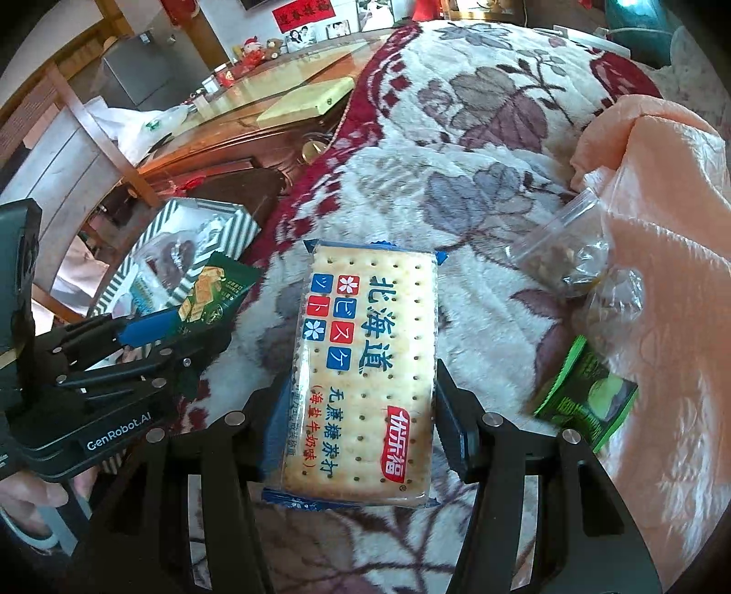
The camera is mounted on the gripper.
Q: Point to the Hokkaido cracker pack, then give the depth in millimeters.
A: (365, 365), 104 mm
